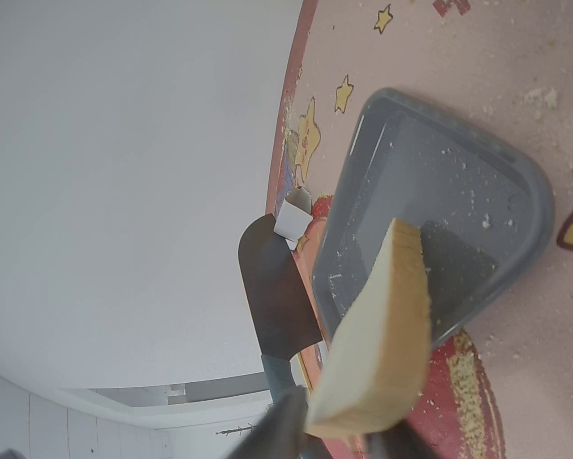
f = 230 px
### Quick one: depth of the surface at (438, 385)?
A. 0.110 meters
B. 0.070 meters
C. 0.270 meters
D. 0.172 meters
B. 0.070 meters

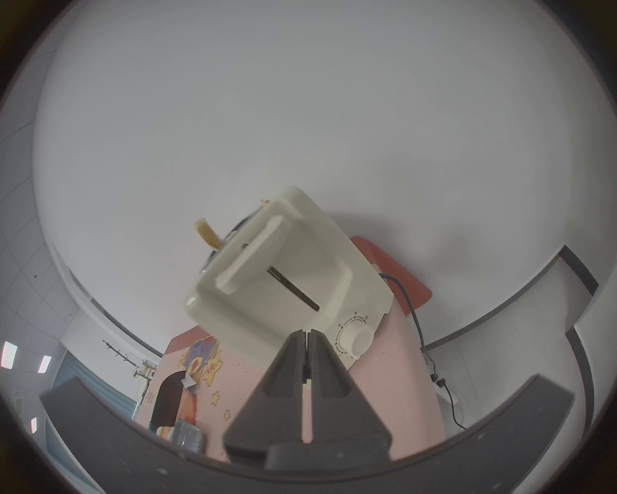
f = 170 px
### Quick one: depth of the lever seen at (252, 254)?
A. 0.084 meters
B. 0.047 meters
A. 0.084 meters

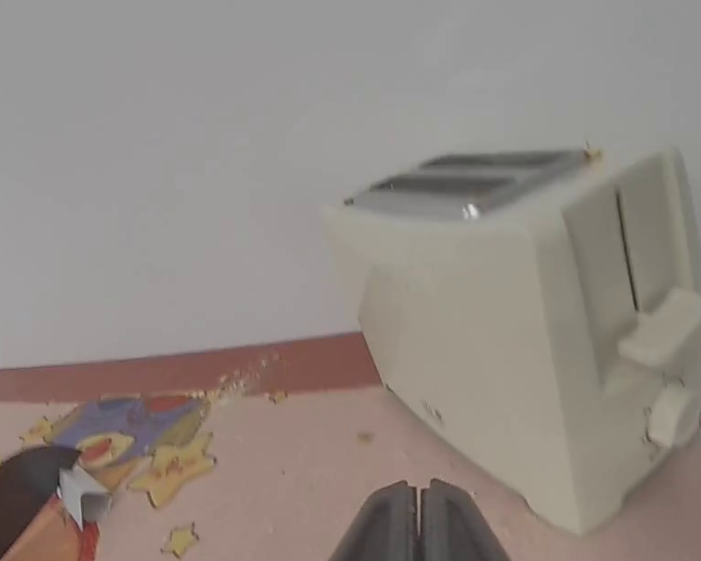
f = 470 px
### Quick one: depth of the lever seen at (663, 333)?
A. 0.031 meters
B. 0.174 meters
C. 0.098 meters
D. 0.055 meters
B. 0.174 meters

